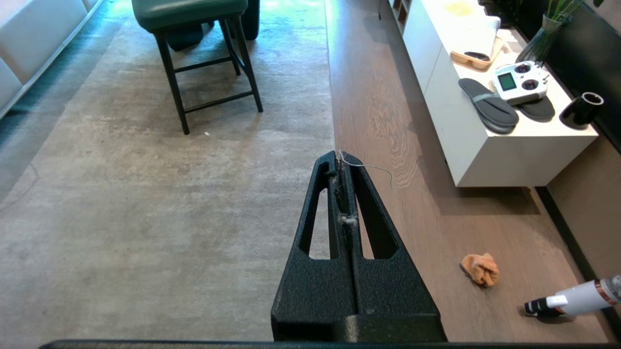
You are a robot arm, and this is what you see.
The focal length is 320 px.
<question>Does the camera see point column 226, row 157 from a shorter distance than point column 521, row 323? True or false?</question>
<answer>false</answer>
<question>Check: point column 490, row 211 nearer than 2 meters to camera? True or false?</question>
<answer>true</answer>
<question>How far is point column 77, row 223 to point column 226, row 157, in meters? Use a full sentence.</question>
<answer>Measured point to point, point column 77, row 223 and point column 226, row 157 are 0.67 meters apart.</answer>
<question>Judging by depth only, is point column 251, row 97 nearer to the viewer than point column 77, row 223? True or false?</question>
<answer>false</answer>
<question>Work out how far point column 273, row 147 is from the camera's viewpoint. Report lengths in meters. Use a full sentence.</question>
<answer>In camera coordinates, point column 273, row 147 has a depth of 1.55 meters.</answer>
<question>camera to point column 463, row 213 distance pls
Report lengths in meters. Use a full sentence.</question>
<answer>From where the picture was taken, point column 463, row 213 is about 1.33 meters away.</answer>
<question>If you stretched a string from point column 521, row 323 straight to point column 490, row 211, how long would it be, in meters? Use a full sentence.</question>
<answer>The 3D distance between point column 521, row 323 and point column 490, row 211 comes to 0.45 meters.</answer>
